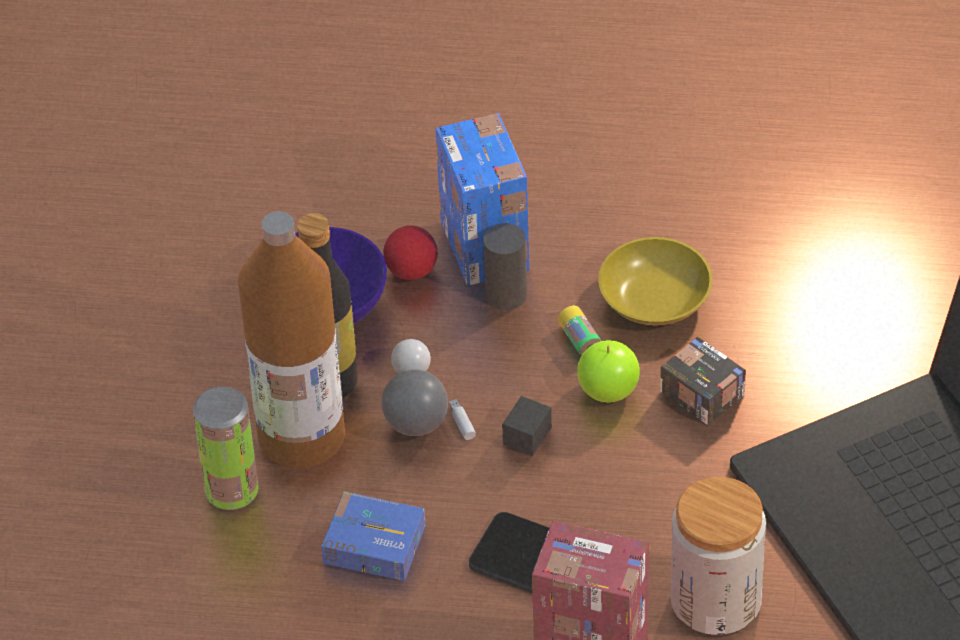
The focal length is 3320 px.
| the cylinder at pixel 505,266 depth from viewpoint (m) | 3.39 |
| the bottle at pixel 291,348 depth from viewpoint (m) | 3.17 |
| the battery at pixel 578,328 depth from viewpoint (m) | 3.39 |
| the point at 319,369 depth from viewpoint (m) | 3.21 |
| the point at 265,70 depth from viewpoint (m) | 3.68 |
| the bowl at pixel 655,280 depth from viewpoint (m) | 3.45 |
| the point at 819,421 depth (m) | 3.31 |
